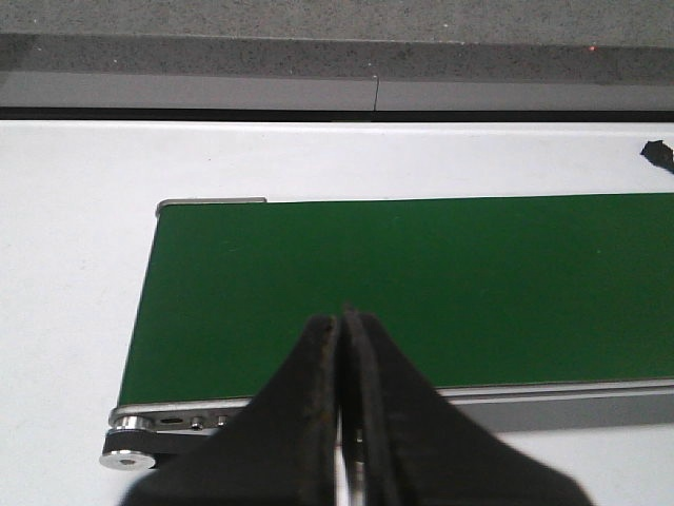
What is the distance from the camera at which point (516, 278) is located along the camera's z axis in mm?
348

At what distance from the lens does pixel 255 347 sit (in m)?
0.307

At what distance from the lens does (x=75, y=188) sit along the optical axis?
1.584ft

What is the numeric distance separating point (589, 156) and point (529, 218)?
0.208 metres

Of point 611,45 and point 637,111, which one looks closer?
point 611,45

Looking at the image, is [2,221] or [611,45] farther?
[611,45]

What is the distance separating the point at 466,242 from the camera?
1.203 ft

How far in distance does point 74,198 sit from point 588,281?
43.1 centimetres

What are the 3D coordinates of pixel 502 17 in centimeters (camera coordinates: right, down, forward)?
(16.9, -21.7, 53.2)

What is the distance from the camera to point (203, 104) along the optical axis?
554mm

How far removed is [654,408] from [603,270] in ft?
0.315

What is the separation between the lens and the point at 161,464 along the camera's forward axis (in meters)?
0.292

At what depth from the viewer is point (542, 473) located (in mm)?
58

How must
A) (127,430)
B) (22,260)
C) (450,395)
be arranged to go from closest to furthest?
(127,430) → (450,395) → (22,260)

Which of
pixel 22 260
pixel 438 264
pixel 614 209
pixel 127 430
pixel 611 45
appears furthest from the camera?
pixel 611 45

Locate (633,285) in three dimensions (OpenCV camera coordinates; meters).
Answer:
(0.197, 0.037, 0.347)

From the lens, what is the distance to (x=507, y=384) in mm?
298

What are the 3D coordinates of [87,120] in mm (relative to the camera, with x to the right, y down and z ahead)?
(-263, -115, 548)

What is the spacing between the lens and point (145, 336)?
1.013 ft

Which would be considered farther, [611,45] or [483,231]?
[611,45]

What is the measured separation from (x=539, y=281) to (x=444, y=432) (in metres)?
0.305

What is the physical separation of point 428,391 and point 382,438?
0.013 meters

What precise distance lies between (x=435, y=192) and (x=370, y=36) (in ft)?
0.531
